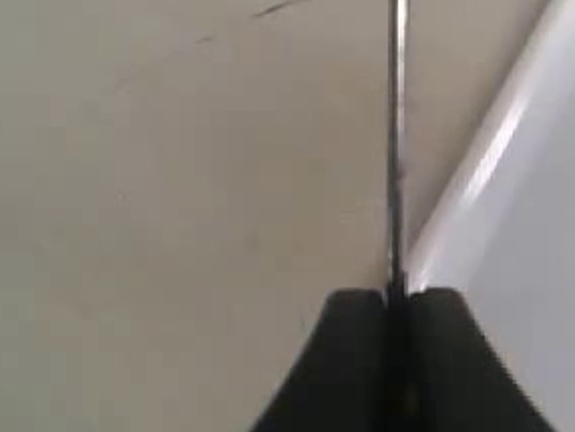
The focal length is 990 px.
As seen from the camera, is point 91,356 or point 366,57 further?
point 91,356

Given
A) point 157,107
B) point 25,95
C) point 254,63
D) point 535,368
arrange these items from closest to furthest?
point 535,368
point 254,63
point 157,107
point 25,95

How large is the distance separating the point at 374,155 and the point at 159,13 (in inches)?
7.73

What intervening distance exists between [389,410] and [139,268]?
13.47 inches

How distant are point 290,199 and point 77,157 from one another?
0.176 m

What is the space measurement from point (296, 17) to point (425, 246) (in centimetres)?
14.7

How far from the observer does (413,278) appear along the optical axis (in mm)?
302

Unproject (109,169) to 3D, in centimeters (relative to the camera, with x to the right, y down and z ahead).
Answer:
(-8.4, -2.3, 48.4)

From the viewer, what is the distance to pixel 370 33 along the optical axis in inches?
14.56

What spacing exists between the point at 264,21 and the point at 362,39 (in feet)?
0.230

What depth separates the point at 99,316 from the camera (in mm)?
448

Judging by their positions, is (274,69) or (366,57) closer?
(366,57)

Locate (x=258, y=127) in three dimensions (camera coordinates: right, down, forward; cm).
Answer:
(-1.2, -3.6, 40.5)

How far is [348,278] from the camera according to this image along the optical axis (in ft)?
1.111

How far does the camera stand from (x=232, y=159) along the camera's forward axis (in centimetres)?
41.2

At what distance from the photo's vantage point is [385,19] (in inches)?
14.45

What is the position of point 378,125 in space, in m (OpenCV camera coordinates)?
(0.032, -0.032, 0.350)

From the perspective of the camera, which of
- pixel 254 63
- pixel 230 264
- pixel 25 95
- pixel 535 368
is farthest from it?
pixel 25 95

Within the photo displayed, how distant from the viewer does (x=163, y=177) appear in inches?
17.54

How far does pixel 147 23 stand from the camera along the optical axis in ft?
1.656

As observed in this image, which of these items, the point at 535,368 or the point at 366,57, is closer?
the point at 535,368

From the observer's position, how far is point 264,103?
40.8 centimetres
